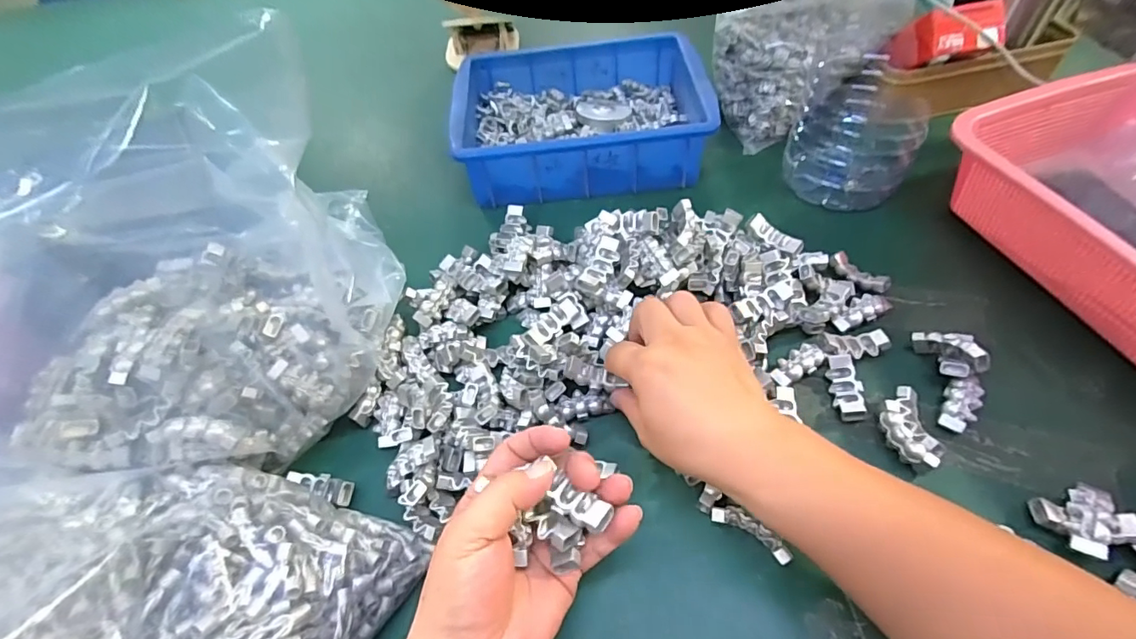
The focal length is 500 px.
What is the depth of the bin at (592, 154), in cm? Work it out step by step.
Edge pixels: (449, 137), (719, 106)
Actual size ≈ 27.9 cm
Size in the image = sqrt((719 - 449)^2 + (137 - 106)^2) = 272 px
Depth = focal length * actual size / size in the image = 500 * 27.9 / 272 = 51.3 cm
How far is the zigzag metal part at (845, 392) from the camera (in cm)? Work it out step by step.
Edge pixels: (838, 354), (853, 421)
Actual size ≈ 4.8 cm
Size in the image = sqrt((853 - 838)^2 + (421 - 354)^2) = 69 px
Depth = focal length * actual size / size in the image = 500 * 4.8 / 69 = 34.8 cm
